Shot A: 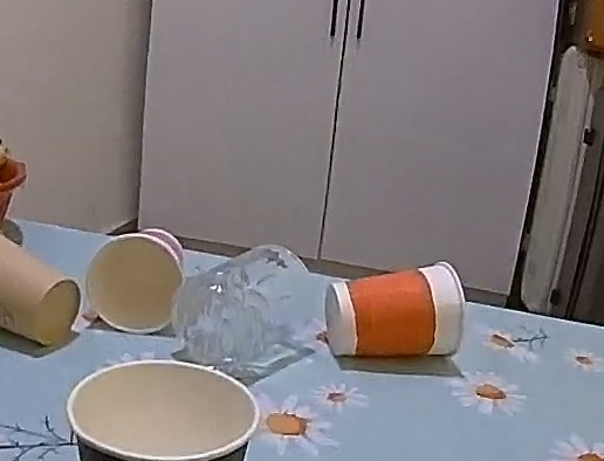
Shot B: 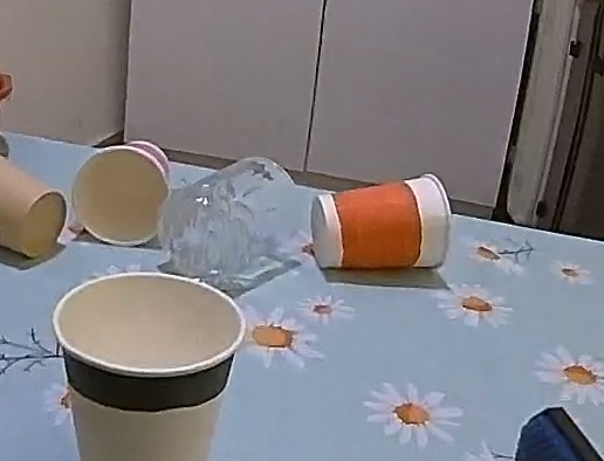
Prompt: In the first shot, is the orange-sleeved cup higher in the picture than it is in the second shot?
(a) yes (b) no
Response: (b)

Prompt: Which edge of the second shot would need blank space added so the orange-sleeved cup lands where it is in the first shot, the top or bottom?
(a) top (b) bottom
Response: (a)

